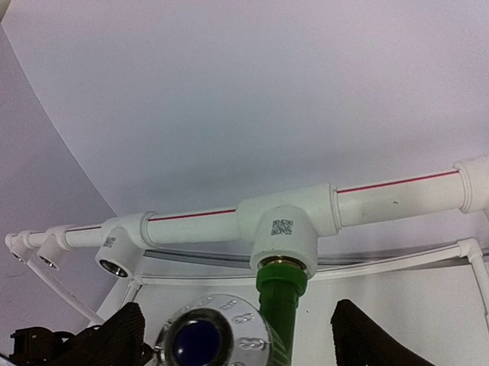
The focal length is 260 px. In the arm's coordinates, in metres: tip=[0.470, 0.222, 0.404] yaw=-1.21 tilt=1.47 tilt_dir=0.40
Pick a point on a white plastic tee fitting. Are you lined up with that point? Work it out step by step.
White plastic tee fitting: pixel (286, 221)
Spot straight below the gripper: (249, 320)
Gap right in the image ≈ 0.022 m
Gap up in the image ≈ 0.057 m
Image right, in the arm's axes = (cos(yaw), sin(yaw)) = (cos(-1.21), sin(-1.21)) = (0.353, -0.936)
Image up, in the arm's axes = (-sin(yaw), cos(yaw)) = (0.936, 0.353)
Move = gap right · image right + gap up · image up = 0.022 · (0.353, -0.936) + 0.057 · (0.936, 0.353) = (0.061, 0.000) m
New position = tip + move = (0.470, 0.222) + (0.061, 0.000) = (0.531, 0.222) m
Length of the move = √(0.061² + 0.000²) = 0.061 m
Lined up (within 0.02 m)? 0.061 ≥ 0.02, so no
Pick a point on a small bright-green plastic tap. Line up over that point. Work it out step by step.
Small bright-green plastic tap: pixel (281, 305)
Spot straight below the gripper: (249, 320)
Gap right in the image ≈ 0.009 m
Gap up in the image ≈ 0.016 m
Image right, in the arm's axes = (cos(yaw), sin(yaw)) = (cos(-1.21), sin(-1.21)) = (0.353, -0.936)
Image up, in the arm's axes = (-sin(yaw), cos(yaw)) = (0.936, 0.353)
Move = gap right · image right + gap up · image up = 0.009 · (0.353, -0.936) + 0.016 · (0.936, 0.353) = (0.018, -0.003) m
New position = tip + move = (0.470, 0.222) + (0.018, -0.003) = (0.488, 0.219) m
Length of the move = √(0.018² + (-0.003)²) = 0.018 m
Lined up to begin with (within 0.02 m)? 0.018 < 0.02, so yes
